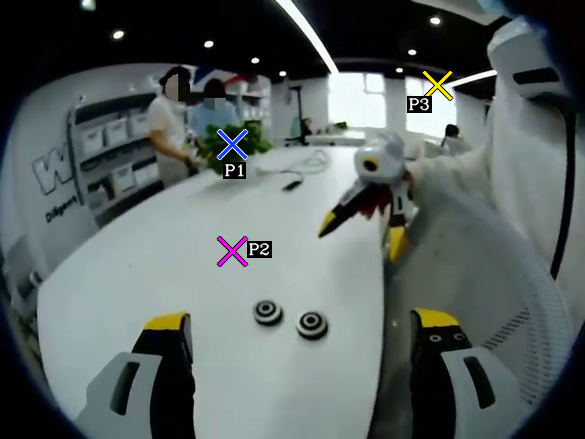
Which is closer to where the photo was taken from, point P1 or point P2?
point P2
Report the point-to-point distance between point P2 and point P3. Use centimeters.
about 595.4 centimeters
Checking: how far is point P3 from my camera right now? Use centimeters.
about 310.1 centimeters
